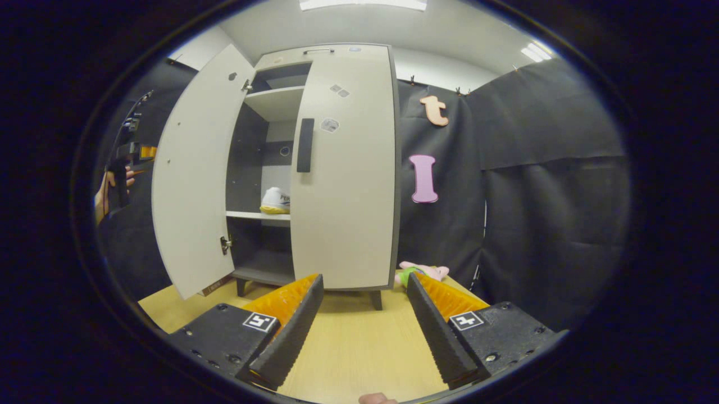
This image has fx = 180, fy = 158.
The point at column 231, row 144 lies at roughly 16.2 in from the camera.
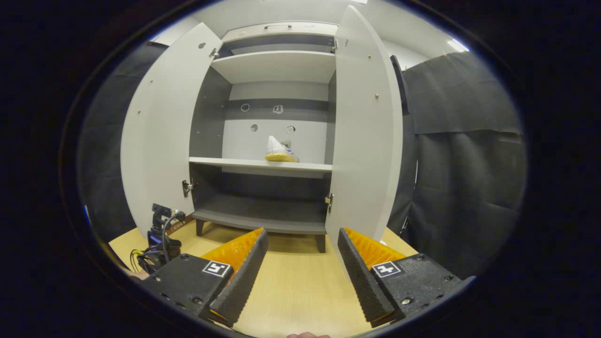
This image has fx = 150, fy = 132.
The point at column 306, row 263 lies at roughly 14.7 in from the camera.
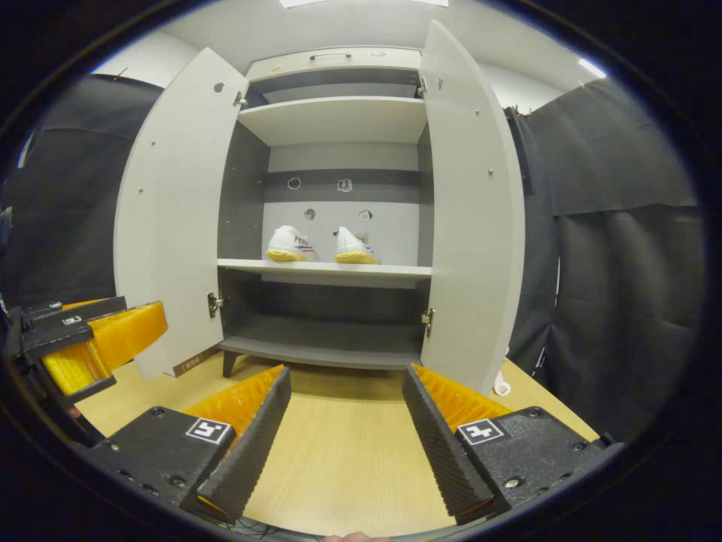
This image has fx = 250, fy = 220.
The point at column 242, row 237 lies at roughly 22.7 in from the camera.
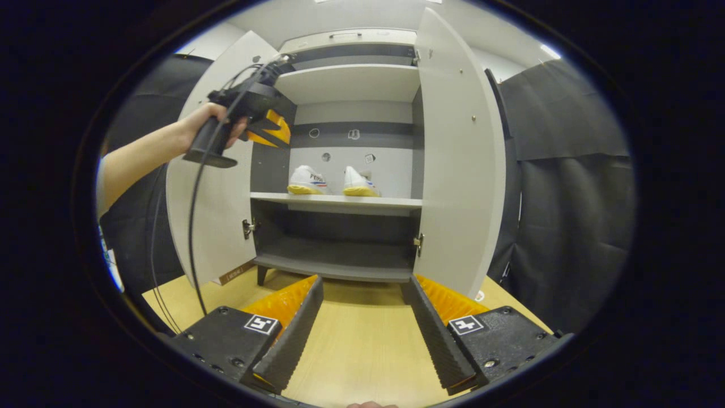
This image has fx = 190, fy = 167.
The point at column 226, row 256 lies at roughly 12.7 in from the camera.
